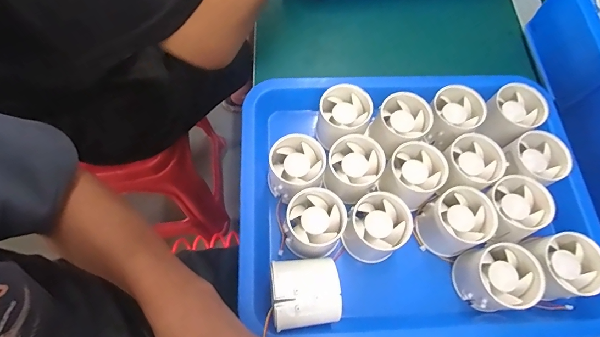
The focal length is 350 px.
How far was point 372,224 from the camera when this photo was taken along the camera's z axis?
30.8 centimetres

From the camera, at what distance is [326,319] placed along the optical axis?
27.8cm

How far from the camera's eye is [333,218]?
309 mm

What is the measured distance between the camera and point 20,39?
346 millimetres

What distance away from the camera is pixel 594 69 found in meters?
0.358

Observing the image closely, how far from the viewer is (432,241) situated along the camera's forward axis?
339mm

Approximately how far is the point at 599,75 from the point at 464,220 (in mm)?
213

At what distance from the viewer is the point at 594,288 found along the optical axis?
28.2 cm

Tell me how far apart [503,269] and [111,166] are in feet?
2.101

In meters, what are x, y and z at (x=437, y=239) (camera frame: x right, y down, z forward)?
(0.131, 0.067, 0.334)

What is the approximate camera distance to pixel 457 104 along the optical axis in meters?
0.361

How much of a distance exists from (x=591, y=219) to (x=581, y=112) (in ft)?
0.372

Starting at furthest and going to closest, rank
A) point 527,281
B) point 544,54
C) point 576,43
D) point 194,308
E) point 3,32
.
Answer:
point 544,54, point 576,43, point 3,32, point 527,281, point 194,308

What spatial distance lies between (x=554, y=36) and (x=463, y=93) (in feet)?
0.539

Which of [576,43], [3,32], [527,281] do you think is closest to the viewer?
[527,281]

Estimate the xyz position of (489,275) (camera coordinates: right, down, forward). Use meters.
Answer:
(0.159, 0.089, 0.292)

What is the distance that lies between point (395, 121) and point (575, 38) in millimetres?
228

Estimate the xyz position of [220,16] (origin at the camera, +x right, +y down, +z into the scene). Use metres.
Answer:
(-0.080, -0.153, 0.352)

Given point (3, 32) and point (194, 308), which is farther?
point (3, 32)

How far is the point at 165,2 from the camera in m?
0.316

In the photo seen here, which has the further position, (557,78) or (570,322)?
(557,78)

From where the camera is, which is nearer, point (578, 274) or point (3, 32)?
point (578, 274)

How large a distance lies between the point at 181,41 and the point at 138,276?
0.732 feet
